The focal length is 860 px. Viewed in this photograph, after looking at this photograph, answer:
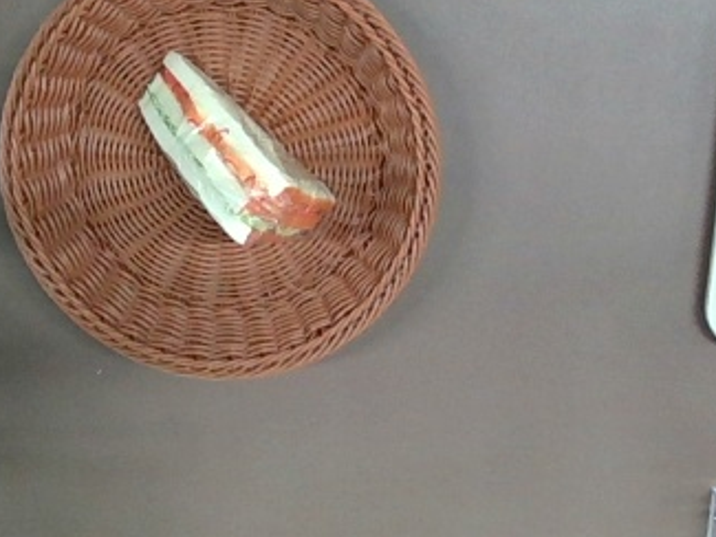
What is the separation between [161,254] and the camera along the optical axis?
2.046 ft

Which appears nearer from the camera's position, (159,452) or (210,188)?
(210,188)

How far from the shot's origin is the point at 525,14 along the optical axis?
0.608 metres

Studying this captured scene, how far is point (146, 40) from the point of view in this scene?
1.928ft

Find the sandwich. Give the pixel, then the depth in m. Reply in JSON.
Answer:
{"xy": [232, 150], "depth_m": 0.538}

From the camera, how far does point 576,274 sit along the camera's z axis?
0.650 meters

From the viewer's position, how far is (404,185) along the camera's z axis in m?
0.593

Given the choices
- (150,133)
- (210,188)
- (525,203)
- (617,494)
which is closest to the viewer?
(210,188)

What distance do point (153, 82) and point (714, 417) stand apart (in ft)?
1.637

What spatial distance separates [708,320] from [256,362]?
348mm

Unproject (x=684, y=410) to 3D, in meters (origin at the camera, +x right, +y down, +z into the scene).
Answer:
(0.258, 0.112, 0.676)

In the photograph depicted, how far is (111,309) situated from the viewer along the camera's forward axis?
60.4 cm

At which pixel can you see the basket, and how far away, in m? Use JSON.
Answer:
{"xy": [71, 234], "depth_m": 0.601}

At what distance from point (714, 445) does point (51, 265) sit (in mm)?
523

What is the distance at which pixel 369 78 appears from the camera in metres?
0.587

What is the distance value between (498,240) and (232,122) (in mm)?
223

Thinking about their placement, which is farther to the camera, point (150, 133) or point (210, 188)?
point (150, 133)

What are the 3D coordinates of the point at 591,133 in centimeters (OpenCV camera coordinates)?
(17.3, -10.1, 62.8)

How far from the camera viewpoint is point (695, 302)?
2.161 ft
